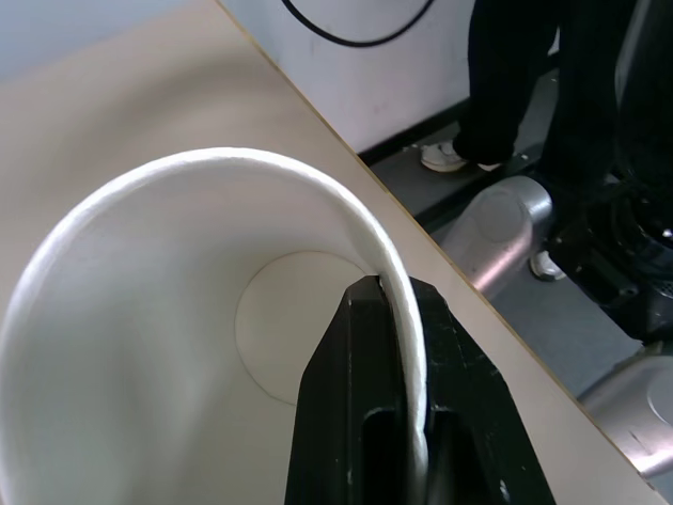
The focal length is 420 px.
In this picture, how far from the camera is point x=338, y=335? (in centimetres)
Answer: 6.7
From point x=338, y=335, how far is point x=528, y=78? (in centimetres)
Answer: 106.2
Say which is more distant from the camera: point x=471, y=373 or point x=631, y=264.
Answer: point x=631, y=264
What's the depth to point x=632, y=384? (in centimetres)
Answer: 37.6
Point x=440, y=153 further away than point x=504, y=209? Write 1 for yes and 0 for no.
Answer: 1
